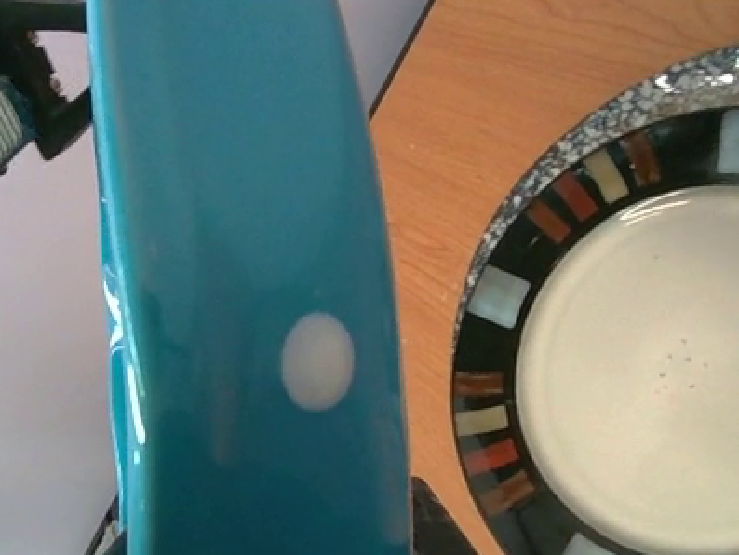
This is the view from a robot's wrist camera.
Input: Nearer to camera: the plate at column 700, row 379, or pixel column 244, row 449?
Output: I'd say pixel column 244, row 449.
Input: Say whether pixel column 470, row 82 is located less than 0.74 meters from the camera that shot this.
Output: yep
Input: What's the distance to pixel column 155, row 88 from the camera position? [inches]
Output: Depth: 2.7 inches.
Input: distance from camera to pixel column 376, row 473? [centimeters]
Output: That's 7.7 centimeters.
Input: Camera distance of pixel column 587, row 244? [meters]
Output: Roughly 0.377 meters from the viewpoint.
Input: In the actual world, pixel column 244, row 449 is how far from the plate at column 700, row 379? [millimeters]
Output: Best guess: 293 millimeters.
